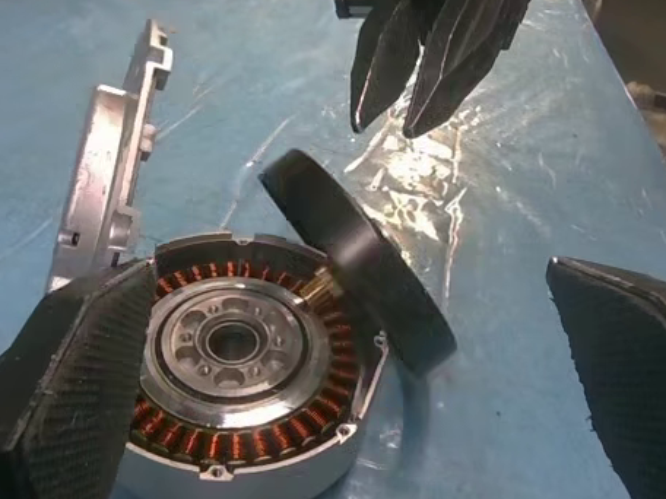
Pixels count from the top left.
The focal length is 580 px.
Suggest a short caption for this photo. Disassembled motor on a blue work surface
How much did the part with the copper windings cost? Can't tell from the photo.
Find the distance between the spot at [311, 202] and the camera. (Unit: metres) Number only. 0.180
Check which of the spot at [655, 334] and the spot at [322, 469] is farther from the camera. spot at [322, 469]
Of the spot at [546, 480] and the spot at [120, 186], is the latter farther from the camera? no
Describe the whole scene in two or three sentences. An opened round motor with a ring of copper windings sits on a scuffed blue surface, with a dark disc-shaped part tilted against it. A silvery metal piece stands to the left, and dark gripper fingers reach in from the edges. Light glares off the surface near the top.
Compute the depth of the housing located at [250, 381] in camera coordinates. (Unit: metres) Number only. 0.164
